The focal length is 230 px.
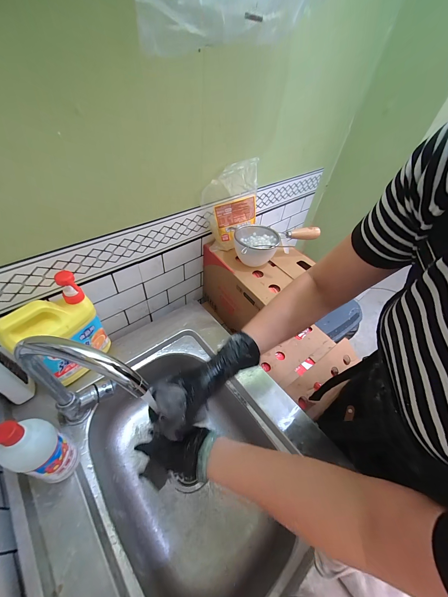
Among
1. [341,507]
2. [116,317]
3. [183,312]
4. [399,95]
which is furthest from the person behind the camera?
[399,95]

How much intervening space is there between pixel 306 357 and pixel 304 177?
25.77 inches

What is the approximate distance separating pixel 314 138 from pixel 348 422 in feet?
3.031

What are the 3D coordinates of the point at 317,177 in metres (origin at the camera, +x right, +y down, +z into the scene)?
(0.379, -0.489, 0.932)

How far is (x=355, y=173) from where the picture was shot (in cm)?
104.6

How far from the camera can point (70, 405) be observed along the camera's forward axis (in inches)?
17.51

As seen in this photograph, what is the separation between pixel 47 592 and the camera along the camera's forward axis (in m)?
0.332

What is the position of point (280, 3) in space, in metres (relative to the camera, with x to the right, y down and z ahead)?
(0.052, -0.272, 0.212)

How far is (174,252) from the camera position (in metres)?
0.633

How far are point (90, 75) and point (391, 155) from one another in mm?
1203

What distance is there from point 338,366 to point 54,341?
2.317ft

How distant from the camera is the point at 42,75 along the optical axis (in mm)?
299

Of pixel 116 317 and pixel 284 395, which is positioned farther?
pixel 116 317

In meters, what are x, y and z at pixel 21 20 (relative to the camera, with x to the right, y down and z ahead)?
(-0.217, -0.298, 0.247)

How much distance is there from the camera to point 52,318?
414 millimetres

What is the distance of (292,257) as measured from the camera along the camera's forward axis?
26.85 inches

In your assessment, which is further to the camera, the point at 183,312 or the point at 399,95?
the point at 399,95

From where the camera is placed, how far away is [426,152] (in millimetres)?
217

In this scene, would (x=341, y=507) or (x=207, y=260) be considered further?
(x=207, y=260)

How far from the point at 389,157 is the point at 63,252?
1.297m

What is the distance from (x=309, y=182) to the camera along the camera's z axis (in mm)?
918

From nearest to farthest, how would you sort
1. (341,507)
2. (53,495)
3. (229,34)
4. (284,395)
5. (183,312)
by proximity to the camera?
(229,34) < (341,507) < (53,495) < (284,395) < (183,312)

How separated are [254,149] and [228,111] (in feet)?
0.761
